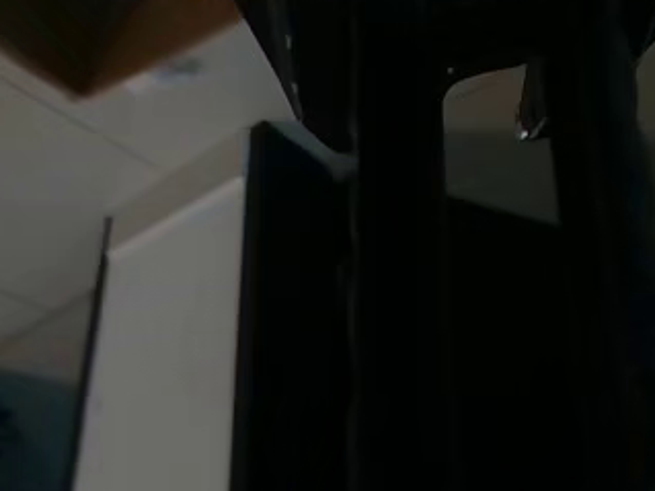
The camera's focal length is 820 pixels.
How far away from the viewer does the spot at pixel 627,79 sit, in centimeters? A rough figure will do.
Around 6 cm.
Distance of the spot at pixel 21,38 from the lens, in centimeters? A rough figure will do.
I'd say 83 cm.
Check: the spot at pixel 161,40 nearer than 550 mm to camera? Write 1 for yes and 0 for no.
0
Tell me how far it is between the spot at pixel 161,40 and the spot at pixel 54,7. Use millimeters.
~126 mm
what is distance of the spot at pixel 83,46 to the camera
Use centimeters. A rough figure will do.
The spot at pixel 83,46 sits about 90 cm away.
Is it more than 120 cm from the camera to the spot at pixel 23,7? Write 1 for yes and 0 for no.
0
